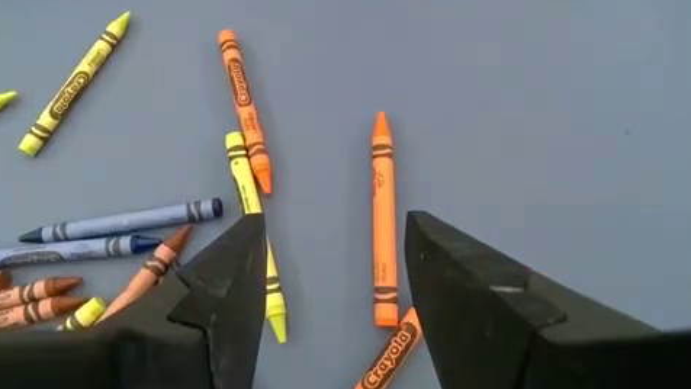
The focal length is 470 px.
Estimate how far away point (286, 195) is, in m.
0.206
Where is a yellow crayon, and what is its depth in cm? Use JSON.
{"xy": [241, 172], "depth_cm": 20.6}
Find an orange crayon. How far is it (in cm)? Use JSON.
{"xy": [231, 57], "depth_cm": 23.2}
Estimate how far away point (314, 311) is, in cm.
18.4
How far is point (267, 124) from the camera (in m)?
0.222
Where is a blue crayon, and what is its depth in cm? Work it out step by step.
Pixel: (202, 209)
Opposite edges: (19, 239), (221, 207)
Apparent span = √((221 - 19)² + (239 - 207)²) = 205 px
Real span ≈ 9.2 cm
Depth = focal length · real span / apparent span = 470 · 9.2 / 205 = 21.1 cm
